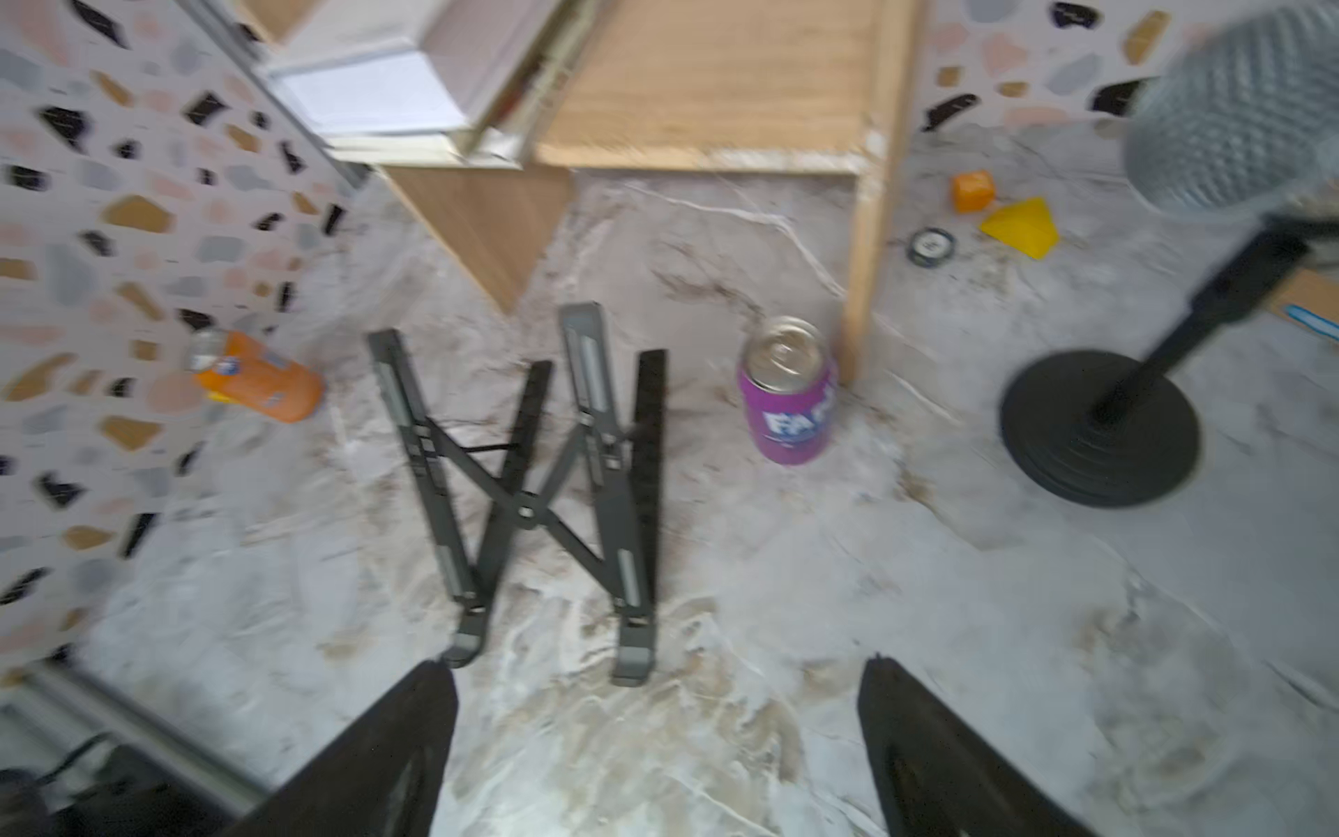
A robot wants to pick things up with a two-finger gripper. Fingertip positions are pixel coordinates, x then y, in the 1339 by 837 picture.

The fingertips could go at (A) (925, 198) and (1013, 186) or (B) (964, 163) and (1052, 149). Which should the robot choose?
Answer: A

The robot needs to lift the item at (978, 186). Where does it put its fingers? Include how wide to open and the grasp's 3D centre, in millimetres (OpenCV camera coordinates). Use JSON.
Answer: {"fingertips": [[930, 198], [1013, 193]], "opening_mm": 68, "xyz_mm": [296, -195, 446]}

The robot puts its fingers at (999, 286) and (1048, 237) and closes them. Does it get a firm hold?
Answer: No

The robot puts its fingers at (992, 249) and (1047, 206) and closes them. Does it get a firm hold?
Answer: Yes

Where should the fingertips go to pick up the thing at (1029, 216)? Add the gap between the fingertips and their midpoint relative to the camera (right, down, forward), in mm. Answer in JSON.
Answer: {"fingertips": [[997, 257], [1053, 205]], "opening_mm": 71, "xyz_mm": [323, -152, 415]}

